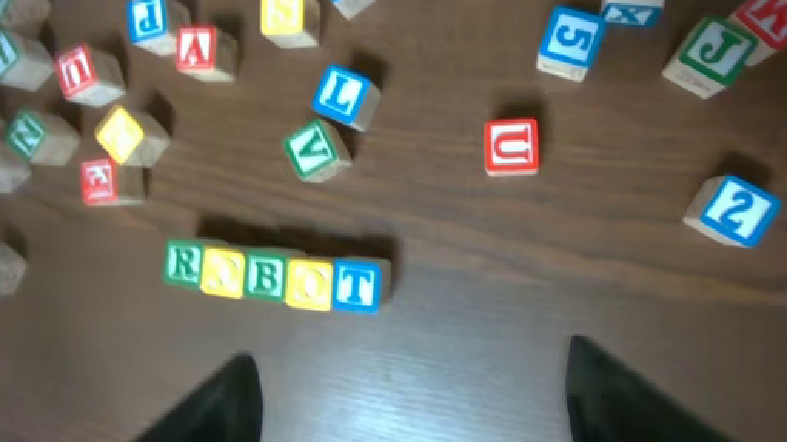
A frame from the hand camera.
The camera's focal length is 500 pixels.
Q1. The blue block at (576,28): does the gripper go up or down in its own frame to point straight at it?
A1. Up

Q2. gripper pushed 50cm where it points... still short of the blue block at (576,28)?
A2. No

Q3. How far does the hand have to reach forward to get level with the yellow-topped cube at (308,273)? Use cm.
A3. 19.4cm

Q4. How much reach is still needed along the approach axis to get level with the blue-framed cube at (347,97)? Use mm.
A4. 237mm

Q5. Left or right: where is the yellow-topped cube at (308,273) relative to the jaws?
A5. Left

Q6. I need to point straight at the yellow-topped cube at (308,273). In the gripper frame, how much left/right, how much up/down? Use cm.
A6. 5.7cm left; 9.8cm down

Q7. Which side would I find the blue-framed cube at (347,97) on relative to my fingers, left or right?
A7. Left

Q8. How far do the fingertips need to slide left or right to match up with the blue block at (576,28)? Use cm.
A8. 9.9cm right

